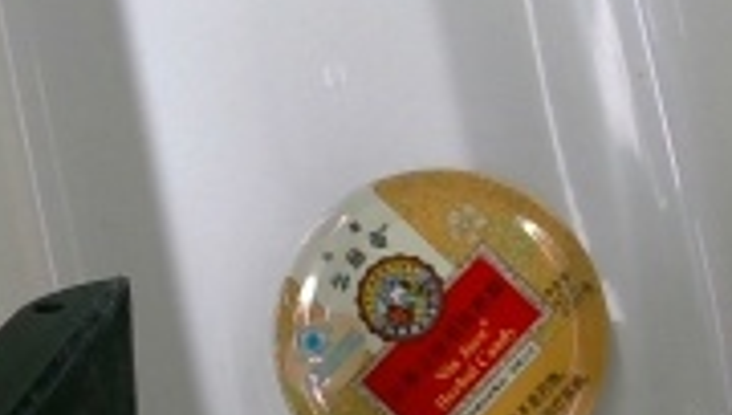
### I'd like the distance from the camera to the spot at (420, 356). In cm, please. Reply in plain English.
I'd say 19.6 cm.

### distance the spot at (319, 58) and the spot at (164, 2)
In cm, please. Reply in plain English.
4.0 cm or so.

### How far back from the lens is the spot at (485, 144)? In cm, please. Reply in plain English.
The depth is 21.6 cm.

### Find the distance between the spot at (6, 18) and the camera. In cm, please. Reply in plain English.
I'd say 21.4 cm.

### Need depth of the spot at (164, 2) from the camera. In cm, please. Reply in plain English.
21.7 cm from the camera.

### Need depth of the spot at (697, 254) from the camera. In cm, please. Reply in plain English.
The camera is 21.3 cm from the spot at (697, 254).

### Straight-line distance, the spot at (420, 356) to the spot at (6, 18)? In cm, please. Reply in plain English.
Straight line: 12.8 cm.

